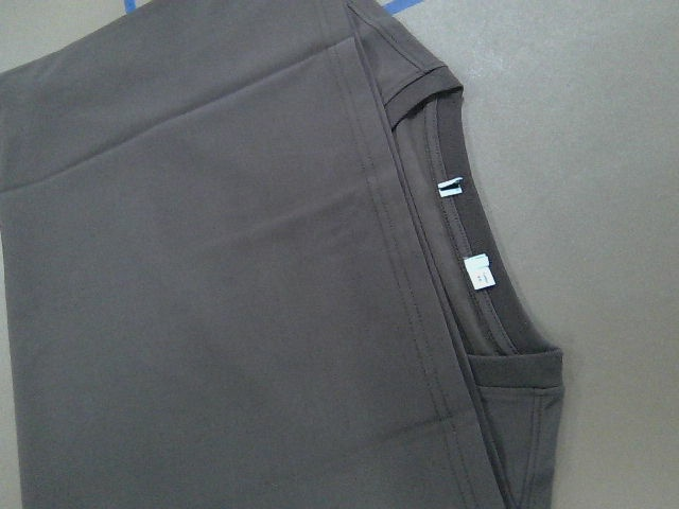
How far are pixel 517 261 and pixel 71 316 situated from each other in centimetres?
32.0

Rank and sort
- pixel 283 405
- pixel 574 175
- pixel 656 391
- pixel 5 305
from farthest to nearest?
pixel 5 305
pixel 283 405
pixel 574 175
pixel 656 391

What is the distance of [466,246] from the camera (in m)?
0.292

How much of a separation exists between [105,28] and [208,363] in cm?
30.2

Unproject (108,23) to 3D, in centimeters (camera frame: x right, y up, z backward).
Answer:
(-19.8, 19.5, -41.7)

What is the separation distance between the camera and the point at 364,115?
328 mm

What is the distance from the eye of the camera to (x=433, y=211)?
11.87 inches

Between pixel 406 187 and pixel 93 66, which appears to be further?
pixel 93 66

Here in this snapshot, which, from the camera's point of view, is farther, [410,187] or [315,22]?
[315,22]

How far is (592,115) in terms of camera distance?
0.286 metres

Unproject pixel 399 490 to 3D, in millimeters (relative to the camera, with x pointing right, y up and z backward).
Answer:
(33, -135, -278)

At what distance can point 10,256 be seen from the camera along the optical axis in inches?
15.72

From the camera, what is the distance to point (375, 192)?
0.315m

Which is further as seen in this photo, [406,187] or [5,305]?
[5,305]

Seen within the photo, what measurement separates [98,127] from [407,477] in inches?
13.75

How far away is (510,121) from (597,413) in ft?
0.568

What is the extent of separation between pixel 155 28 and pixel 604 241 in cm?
36.9

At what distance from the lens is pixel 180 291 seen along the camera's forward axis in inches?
13.64

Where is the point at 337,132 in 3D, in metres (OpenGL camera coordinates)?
(-0.002, 0.082, -0.333)

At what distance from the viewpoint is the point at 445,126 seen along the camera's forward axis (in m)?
0.310

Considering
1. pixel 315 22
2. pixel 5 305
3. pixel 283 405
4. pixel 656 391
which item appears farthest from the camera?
pixel 5 305

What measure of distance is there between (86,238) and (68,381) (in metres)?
0.108

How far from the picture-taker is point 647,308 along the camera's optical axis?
0.259 meters
